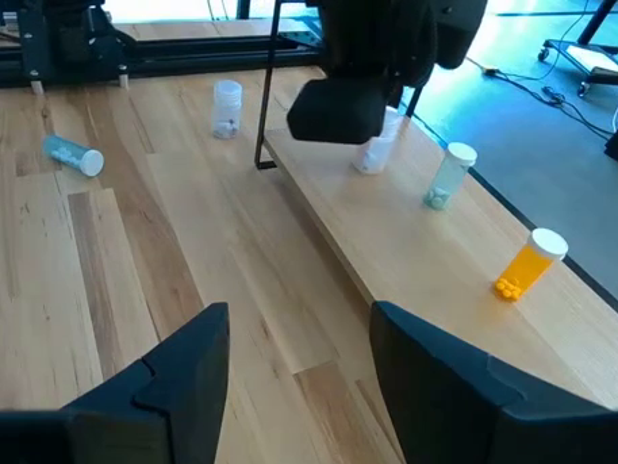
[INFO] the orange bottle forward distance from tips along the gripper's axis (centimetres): 19.6
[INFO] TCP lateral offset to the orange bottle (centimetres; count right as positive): 19.1
